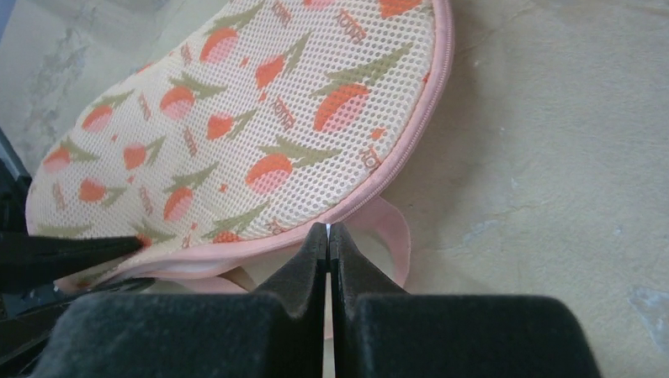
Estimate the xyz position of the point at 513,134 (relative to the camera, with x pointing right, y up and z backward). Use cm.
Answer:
(8.8, 2.7, -17.9)

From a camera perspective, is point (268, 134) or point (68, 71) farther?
point (68, 71)

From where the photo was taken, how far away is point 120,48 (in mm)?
359

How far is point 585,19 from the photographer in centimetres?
16.9

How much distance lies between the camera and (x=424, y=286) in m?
0.19

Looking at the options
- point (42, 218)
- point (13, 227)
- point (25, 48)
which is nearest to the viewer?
point (42, 218)

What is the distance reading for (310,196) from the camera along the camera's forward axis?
17.6cm

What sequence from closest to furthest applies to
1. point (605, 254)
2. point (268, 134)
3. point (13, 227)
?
point (605, 254)
point (268, 134)
point (13, 227)

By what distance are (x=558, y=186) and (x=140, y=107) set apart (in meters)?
0.26

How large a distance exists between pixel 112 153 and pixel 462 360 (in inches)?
11.21

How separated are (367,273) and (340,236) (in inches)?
1.29

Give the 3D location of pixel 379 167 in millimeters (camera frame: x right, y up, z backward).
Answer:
(20, 10, -164)

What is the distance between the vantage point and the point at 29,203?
27.7cm

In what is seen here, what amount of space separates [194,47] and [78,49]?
0.26 metres

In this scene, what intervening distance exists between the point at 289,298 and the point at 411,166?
0.14 meters

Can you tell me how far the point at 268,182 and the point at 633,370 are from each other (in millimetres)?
180

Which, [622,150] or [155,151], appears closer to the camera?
[622,150]

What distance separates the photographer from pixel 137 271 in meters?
0.22

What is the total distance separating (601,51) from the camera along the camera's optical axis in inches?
6.50

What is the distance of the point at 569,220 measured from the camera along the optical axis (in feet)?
0.54

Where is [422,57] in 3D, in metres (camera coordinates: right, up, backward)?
(0.039, 0.059, -0.162)

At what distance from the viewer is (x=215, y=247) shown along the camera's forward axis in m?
0.20

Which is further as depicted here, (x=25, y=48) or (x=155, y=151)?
(x=25, y=48)
